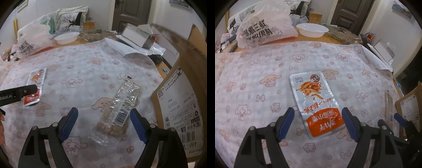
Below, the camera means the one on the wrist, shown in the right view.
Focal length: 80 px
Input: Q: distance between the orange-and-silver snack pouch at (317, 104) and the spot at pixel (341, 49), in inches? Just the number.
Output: 9.2
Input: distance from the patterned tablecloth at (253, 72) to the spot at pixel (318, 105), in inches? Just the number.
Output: 6.7
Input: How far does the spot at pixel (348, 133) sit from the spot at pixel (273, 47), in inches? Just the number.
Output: 11.5
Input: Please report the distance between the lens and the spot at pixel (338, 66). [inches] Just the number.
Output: 7.9
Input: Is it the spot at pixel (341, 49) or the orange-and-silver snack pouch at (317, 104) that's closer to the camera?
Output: orange-and-silver snack pouch at (317, 104)
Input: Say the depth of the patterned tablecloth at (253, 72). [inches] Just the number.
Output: 5.5
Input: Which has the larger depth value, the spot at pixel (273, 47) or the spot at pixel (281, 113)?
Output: spot at pixel (273, 47)
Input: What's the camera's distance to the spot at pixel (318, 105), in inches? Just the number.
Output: 5.2
